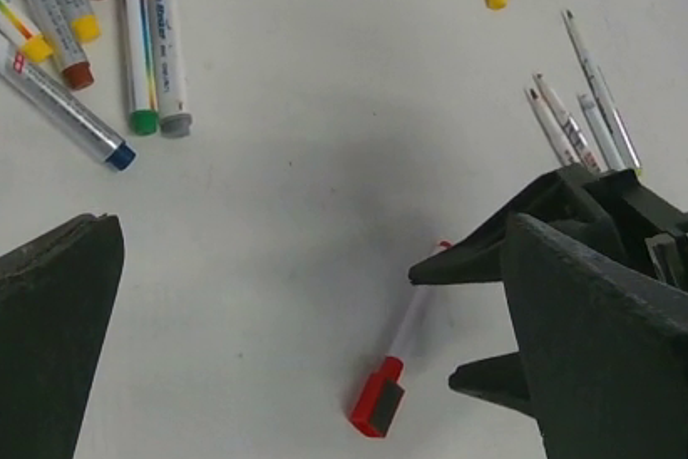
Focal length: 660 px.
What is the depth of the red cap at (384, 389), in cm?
28.2
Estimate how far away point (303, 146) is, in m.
0.304
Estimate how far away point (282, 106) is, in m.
0.303
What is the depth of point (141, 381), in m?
0.228
